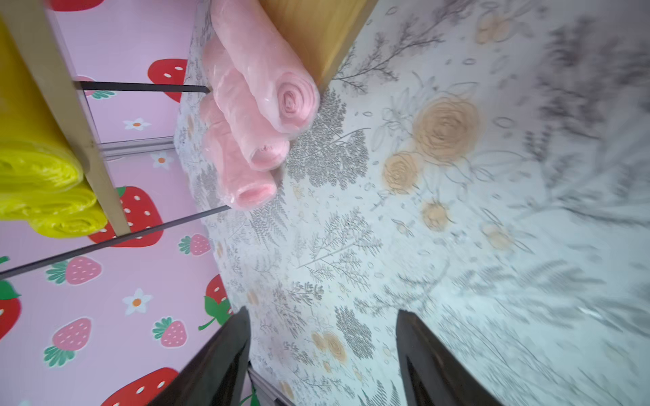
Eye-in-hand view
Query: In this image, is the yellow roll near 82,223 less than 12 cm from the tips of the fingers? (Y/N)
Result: N
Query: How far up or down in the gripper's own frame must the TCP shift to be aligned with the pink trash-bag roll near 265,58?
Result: up: 10.0 cm
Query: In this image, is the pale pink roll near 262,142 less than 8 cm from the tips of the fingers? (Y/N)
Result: N
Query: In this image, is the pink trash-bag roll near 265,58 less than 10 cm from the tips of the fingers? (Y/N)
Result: N
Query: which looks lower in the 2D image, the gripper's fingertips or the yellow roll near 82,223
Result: the gripper's fingertips
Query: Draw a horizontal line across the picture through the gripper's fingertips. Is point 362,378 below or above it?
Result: below
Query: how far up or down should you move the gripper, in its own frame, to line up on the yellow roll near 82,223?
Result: down: 2.6 cm
